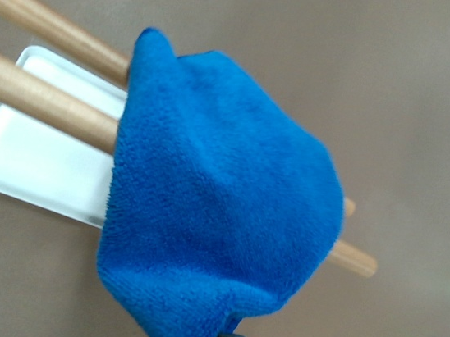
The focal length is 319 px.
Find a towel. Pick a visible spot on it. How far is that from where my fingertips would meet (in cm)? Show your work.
Where the fingertips would meet: at (204, 320), depth: about 16.4 cm
Towel: at (222, 239), depth: about 12.9 cm
Ahead = object depth - fingertip depth = 12.9 - 16.4 = -3.5 cm
Right of the fingertips: about 0.9 cm
Down from the fingertips: about -4.7 cm
Total distance = sqrt(ahead^2 + right^2 + down^2) = sqrt((-3.5)^2 + 0.9^2 + (-4.7)^2) = 5.9 cm
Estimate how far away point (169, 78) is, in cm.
12.6
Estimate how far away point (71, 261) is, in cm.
23.2
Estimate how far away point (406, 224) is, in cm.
41.7
